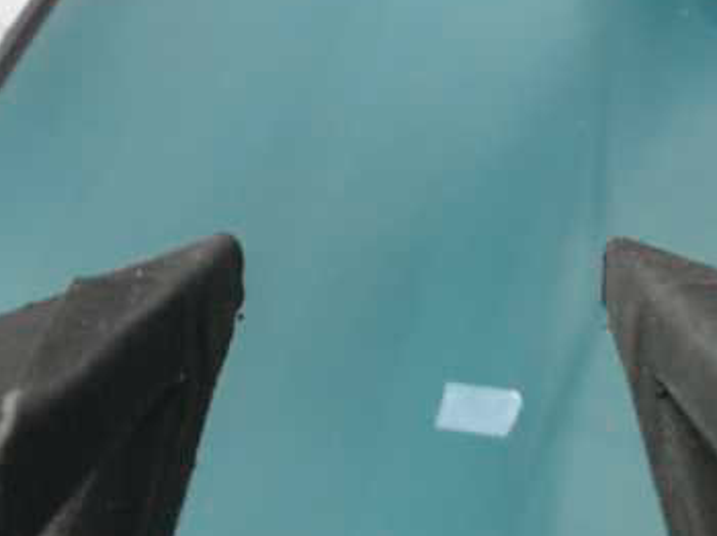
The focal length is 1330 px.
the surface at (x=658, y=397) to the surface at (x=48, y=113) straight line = 41.9 centimetres
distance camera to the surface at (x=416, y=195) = 50.7 centimetres
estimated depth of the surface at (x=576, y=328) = 47.9 centimetres
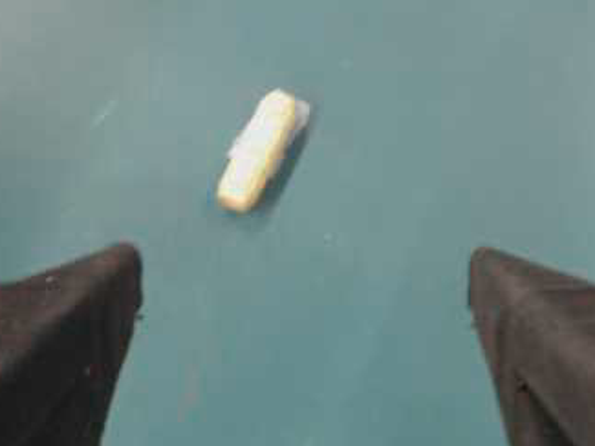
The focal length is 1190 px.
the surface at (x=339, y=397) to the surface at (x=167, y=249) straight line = 4.5 centimetres
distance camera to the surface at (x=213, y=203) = 24.0 centimetres
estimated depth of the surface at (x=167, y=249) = 23.7 centimetres
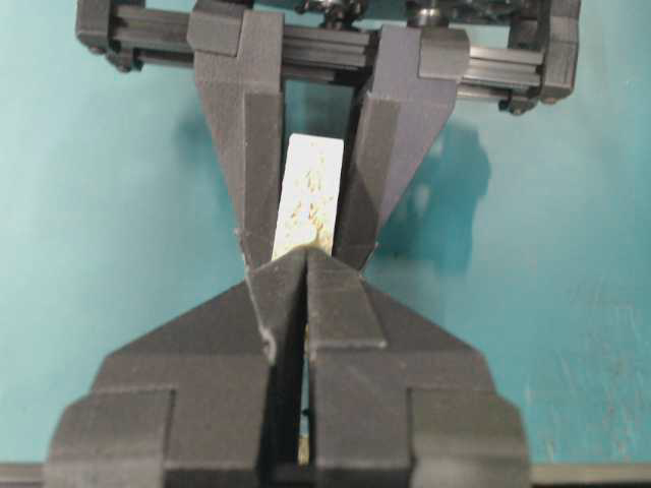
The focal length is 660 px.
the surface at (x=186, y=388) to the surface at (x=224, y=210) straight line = 16.0 centimetres
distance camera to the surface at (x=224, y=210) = 23.7 centimetres
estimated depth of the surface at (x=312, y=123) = 25.2 centimetres
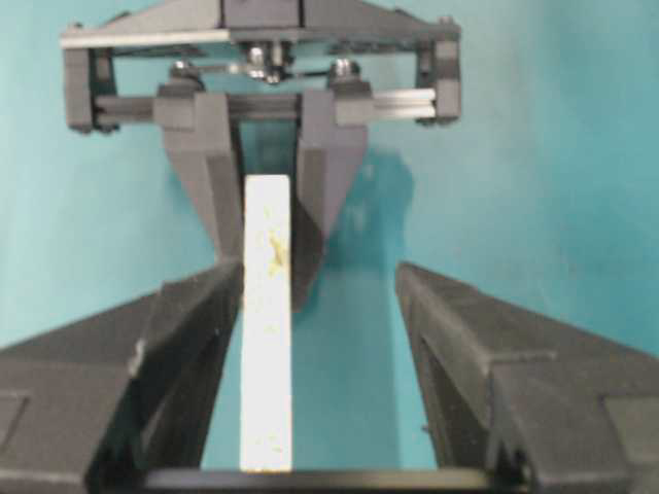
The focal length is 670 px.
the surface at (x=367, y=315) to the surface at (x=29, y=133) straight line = 17.9 centimetres
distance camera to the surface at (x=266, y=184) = 23.5 centimetres
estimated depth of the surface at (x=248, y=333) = 21.1 centimetres
